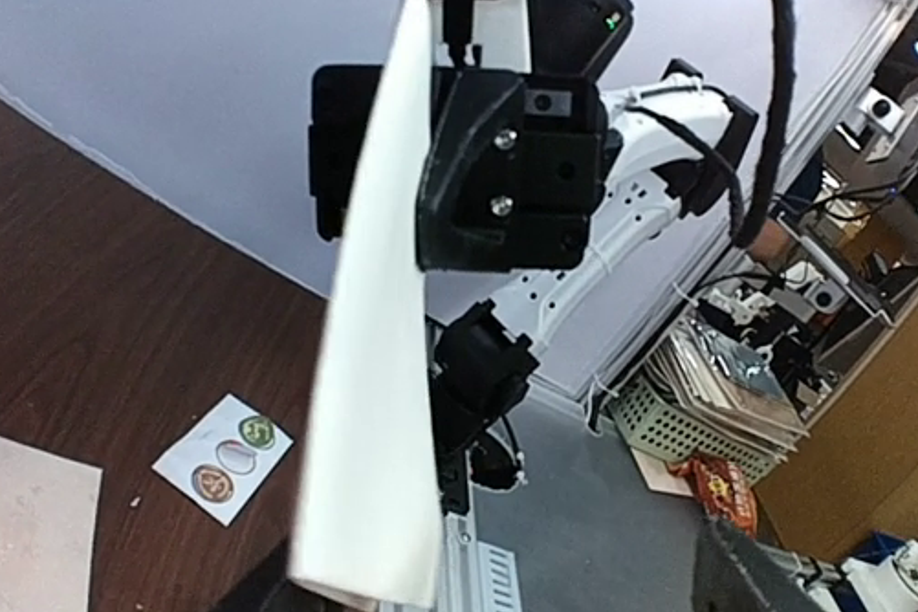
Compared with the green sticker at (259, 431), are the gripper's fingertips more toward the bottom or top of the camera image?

The gripper's fingertips are nearer the bottom of the camera image than the green sticker at (259, 431).

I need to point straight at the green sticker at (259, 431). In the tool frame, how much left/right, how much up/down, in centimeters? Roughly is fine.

Move 21 cm to the left and 25 cm down.

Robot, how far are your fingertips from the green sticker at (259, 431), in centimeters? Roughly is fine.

My estimate: 43 cm.

